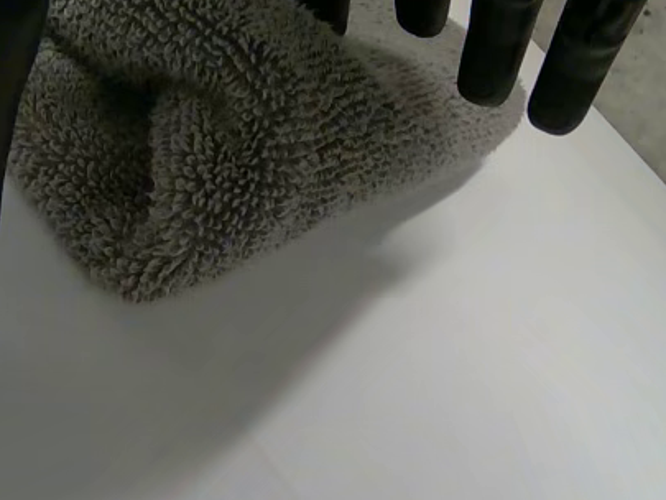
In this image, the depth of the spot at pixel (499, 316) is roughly 0.24 m.
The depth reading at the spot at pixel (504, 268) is 0.26 m.
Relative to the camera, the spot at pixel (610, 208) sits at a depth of 0.42 m.
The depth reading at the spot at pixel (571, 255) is 0.32 m.
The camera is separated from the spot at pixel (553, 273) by 0.29 m.
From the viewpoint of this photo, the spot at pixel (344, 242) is 0.21 m away.
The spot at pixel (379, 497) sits 0.15 m from the camera.
